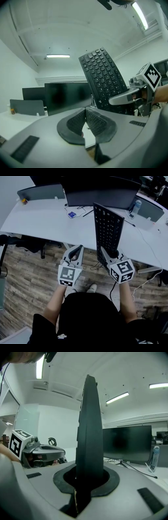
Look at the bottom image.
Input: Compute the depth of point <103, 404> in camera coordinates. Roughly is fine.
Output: Approx. 319 centimeters.
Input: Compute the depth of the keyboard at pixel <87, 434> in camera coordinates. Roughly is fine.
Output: Approx. 7 centimeters.
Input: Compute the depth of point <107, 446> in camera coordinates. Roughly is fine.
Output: Approx. 55 centimeters.
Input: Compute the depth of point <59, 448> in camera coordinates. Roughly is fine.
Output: Approx. 17 centimeters.
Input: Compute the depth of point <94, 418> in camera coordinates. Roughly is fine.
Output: Approx. 8 centimeters.
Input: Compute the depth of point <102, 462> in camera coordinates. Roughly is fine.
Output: Approx. 6 centimeters.
